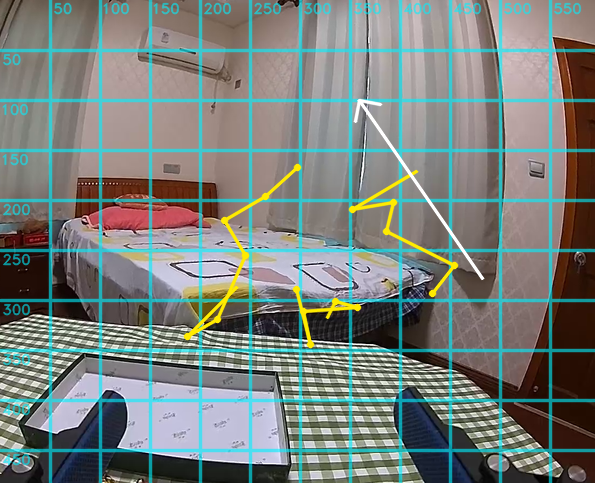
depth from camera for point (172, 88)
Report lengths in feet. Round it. 9 ft
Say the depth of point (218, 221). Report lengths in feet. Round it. 10 ft
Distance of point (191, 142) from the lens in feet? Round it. 10 ft
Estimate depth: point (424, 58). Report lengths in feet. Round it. 5 ft
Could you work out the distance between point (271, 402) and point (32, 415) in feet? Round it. 1 ft
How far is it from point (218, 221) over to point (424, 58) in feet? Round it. 7 ft
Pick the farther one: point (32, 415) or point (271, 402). point (271, 402)
